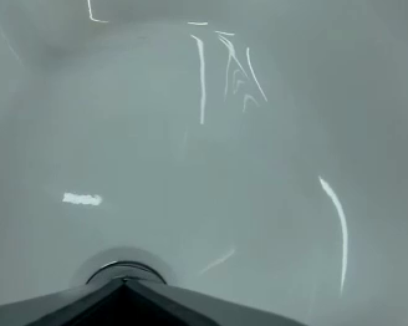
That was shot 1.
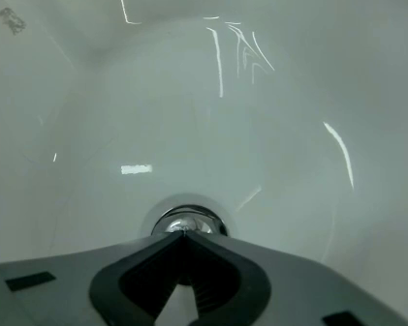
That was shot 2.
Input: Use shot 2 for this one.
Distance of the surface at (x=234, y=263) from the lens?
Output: 2.9 inches or so.
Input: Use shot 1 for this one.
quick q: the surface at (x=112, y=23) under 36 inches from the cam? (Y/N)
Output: Y
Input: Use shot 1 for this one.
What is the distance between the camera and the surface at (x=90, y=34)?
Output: I'd say 14.1 inches.
